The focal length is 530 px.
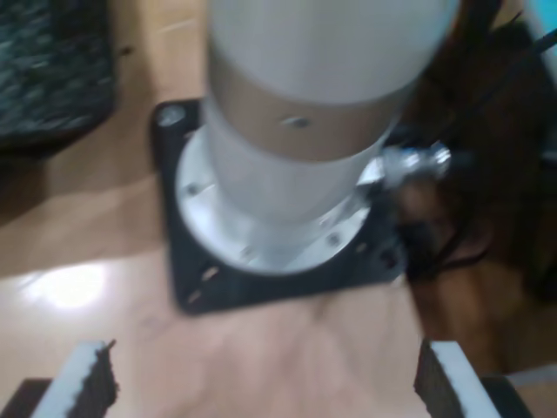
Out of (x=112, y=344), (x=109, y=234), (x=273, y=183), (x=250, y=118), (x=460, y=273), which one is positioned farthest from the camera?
(x=460, y=273)

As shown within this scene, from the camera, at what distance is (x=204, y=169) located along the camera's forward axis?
13.12 inches

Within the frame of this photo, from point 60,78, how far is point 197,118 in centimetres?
11.7

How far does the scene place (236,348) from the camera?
1.008 feet

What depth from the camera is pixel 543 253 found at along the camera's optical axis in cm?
115.4

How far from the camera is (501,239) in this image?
3.804ft

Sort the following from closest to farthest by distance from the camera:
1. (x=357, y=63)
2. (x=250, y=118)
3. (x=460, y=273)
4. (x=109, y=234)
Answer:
(x=357, y=63) < (x=250, y=118) < (x=109, y=234) < (x=460, y=273)

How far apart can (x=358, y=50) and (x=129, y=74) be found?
25.1 centimetres

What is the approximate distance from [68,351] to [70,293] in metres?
0.03

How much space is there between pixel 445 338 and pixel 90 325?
2.993 ft

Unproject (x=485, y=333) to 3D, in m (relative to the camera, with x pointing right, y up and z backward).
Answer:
(0.418, -0.246, -1.088)

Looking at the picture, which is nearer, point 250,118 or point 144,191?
point 250,118

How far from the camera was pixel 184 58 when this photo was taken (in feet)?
1.26

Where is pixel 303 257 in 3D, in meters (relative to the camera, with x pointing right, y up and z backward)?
(0.014, -0.027, -0.318)

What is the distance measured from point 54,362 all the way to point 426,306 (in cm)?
92.0

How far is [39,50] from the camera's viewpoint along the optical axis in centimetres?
25.9

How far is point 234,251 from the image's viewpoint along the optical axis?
0.31 metres

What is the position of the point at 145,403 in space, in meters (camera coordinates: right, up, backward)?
(-0.072, -0.103, -0.289)

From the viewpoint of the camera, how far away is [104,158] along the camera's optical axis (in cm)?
34.5

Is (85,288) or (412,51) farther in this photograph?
(85,288)

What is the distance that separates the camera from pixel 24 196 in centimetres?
32.8
